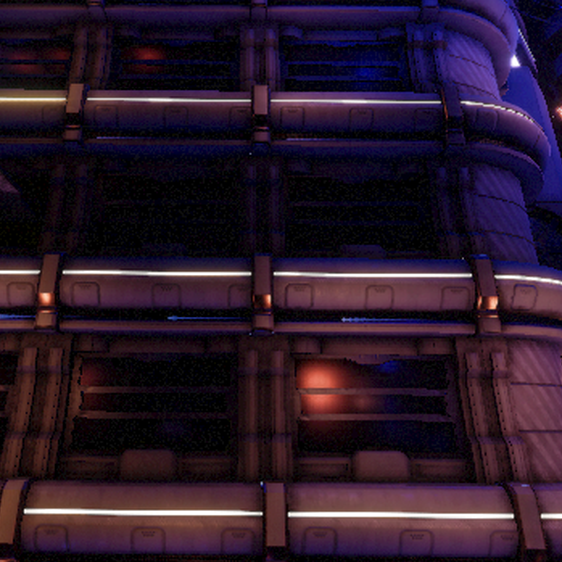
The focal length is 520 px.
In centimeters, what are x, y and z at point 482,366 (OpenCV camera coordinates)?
(450, 180, 1257)

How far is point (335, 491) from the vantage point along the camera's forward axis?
1103cm

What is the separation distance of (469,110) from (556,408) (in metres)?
7.46

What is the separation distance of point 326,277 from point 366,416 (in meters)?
3.25

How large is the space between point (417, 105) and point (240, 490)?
10009mm

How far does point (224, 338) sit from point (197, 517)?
11.9 ft

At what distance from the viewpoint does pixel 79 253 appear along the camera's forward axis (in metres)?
12.4

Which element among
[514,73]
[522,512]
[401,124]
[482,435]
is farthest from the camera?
[514,73]

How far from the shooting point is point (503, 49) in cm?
1639

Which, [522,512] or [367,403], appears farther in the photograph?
[367,403]

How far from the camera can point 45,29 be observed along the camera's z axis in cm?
1434

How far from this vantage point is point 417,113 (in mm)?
13282

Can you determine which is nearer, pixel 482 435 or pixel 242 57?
pixel 482 435

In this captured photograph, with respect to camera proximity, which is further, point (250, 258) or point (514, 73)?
point (514, 73)

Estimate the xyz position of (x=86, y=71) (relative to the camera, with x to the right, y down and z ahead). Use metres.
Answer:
(-5.69, -6.12, 13.87)

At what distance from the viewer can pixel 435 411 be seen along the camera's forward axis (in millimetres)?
12726

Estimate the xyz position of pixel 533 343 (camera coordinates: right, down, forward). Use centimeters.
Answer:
(602, 137, 1339)

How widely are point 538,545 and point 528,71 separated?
21863mm

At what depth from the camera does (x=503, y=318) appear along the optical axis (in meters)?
12.6

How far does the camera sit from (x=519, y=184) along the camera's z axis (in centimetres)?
1532

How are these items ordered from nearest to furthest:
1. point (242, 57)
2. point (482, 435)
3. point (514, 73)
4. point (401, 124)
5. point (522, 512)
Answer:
point (522, 512) < point (482, 435) < point (401, 124) < point (242, 57) < point (514, 73)

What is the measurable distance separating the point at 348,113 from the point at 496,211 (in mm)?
4721

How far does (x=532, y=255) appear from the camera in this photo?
14.5 metres
